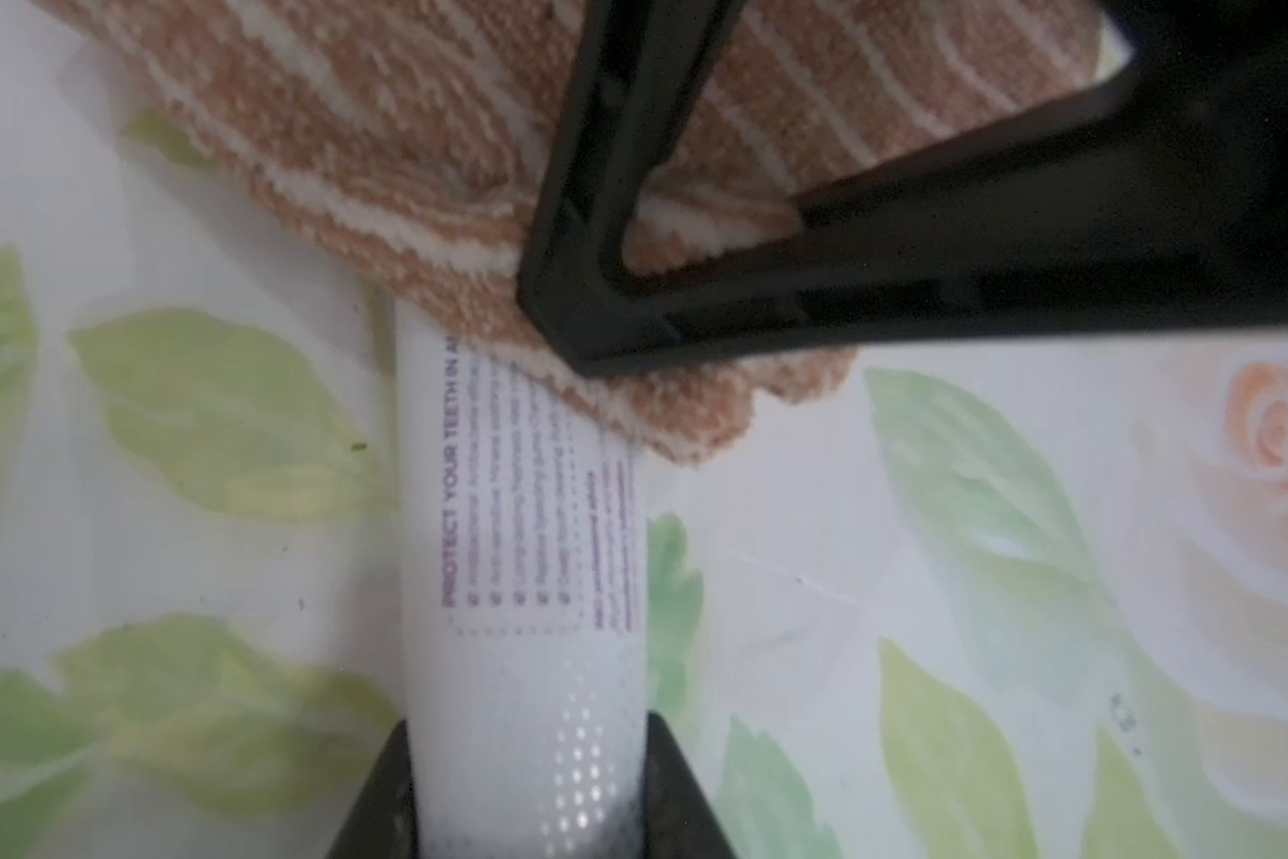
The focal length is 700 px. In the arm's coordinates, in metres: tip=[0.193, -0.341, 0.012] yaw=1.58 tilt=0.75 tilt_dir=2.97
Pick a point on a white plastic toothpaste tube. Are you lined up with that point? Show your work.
White plastic toothpaste tube: at (525, 587)
Where the gripper would land if lowered vertically: (542, 765)
Error right in the picture ≈ -0.005 m
Error up in the picture ≈ 0.022 m
Picture right, in the arm's axes = (cos(yaw), sin(yaw)) = (cos(1.58), sin(1.58)) = (-0.009, 1.000)
Picture up, in the arm's axes = (-sin(yaw), cos(yaw)) = (-1.000, -0.009)
Move = error right × picture right + error up × picture up = -0.005 × (-0.009, 1.000) + 0.022 × (-1.000, -0.009) = (-0.022, -0.005) m
Target = tip + move = (0.193, -0.341) + (-0.022, -0.005) = (0.171, -0.346) m
Distance to move = √((-0.022)² + (-0.005)²) = 0.023 m
Lined up (within 0.02 m)? 0.023 ≥ 0.02, so no
